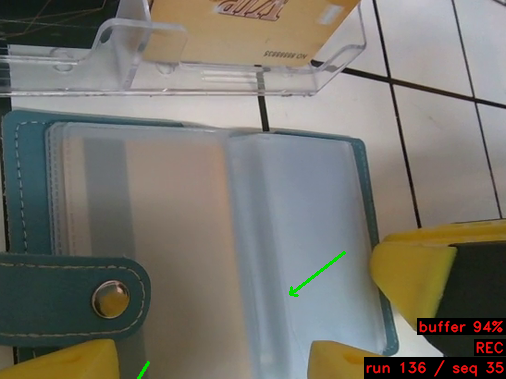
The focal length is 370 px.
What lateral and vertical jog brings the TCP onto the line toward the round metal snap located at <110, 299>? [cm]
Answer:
left 2.6, up 1.3
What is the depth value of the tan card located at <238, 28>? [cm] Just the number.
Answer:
13.4
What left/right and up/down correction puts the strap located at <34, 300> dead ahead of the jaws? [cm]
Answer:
left 4.3, up 1.7
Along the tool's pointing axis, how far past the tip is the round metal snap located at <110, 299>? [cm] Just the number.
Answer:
0.6
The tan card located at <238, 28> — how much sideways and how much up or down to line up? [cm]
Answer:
right 0.9, up 7.7
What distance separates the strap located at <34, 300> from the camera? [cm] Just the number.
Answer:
8.8
